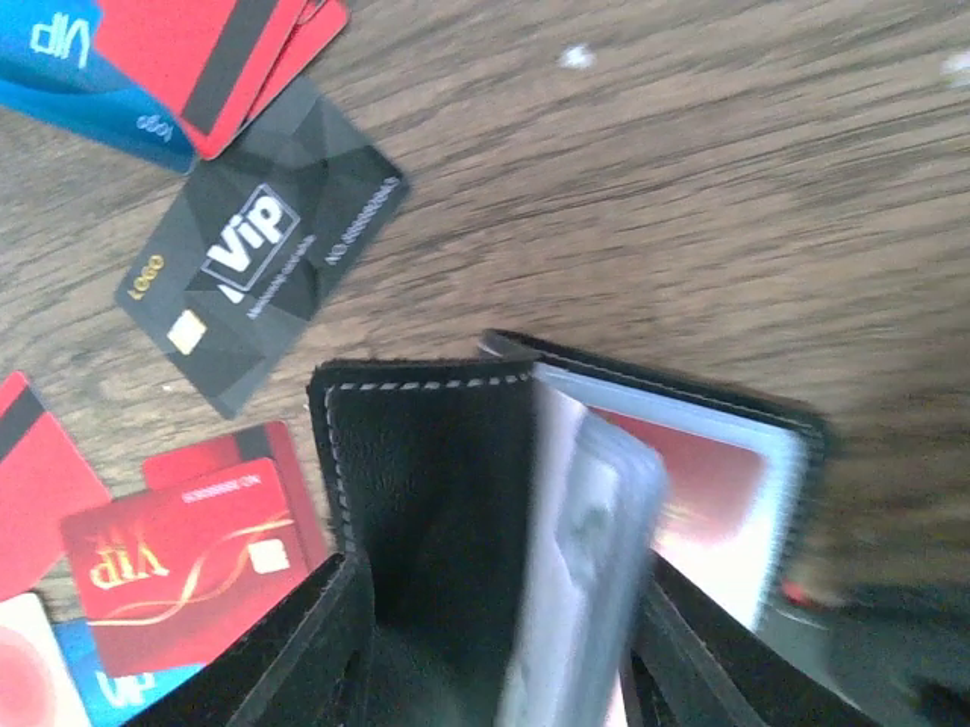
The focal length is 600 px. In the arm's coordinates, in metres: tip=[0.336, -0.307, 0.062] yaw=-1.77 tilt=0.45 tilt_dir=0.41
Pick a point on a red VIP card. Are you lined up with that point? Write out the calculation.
Red VIP card: at (179, 567)
Spot straight below the gripper: (497, 581)
Offset right in the picture ~ -0.112 m
Offset up in the picture ~ -0.030 m, after correcting for the viewing angle (in raw pixels, the point is above the landing spot)
Picture right, in the arm's axes = (cos(yaw), sin(yaw)) = (cos(-1.77), sin(-1.77)) = (-0.198, -0.980)
Picture up, in the arm's axes = (-sin(yaw), cos(yaw)) = (0.980, -0.198)
Move = offset right * picture right + offset up * picture up = -0.112 * (-0.198, -0.980) + (-0.030) * (0.980, -0.198) = (-0.007, 0.116) m
Target = tip + move = (0.336, -0.307) + (-0.007, 0.116) = (0.329, -0.191) m
Length of the move = sqrt((-0.007)**2 + 0.116**2) = 0.116 m
Lined up (within 0.02 m)? 0.116 >= 0.02, so no
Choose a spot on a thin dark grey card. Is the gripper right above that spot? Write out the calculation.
Thin dark grey card: at (267, 226)
Spot straight below the gripper: (497, 581)
Offset right in the picture ~ -0.076 m
Offset up in the picture ~ 0.068 m
Picture right, in the arm's axes = (cos(yaw), sin(yaw)) = (cos(-1.77), sin(-1.77)) = (-0.198, -0.980)
Picture up, in the arm's axes = (-sin(yaw), cos(yaw)) = (0.980, -0.198)
Move = offset right * picture right + offset up * picture up = -0.076 * (-0.198, -0.980) + 0.068 * (0.980, -0.198) = (0.082, 0.061) m
Target = tip + move = (0.336, -0.307) + (0.082, 0.061) = (0.418, -0.246) m
Length of the move = sqrt(0.082**2 + 0.061**2) = 0.102 m
Lined up (within 0.02 m)? 0.102 >= 0.02, so no
